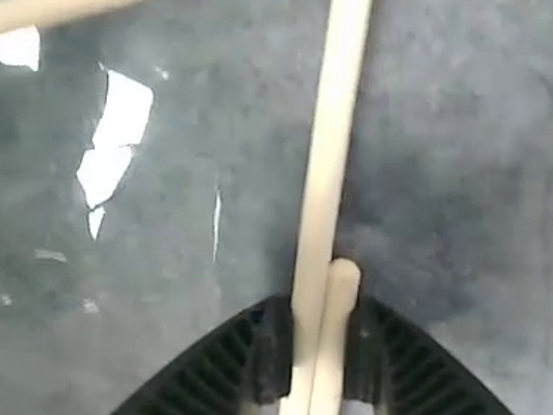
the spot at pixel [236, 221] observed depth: 10.8 cm
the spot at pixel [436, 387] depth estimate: 9.8 cm
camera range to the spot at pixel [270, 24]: 9.5 cm
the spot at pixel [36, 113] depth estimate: 10.5 cm
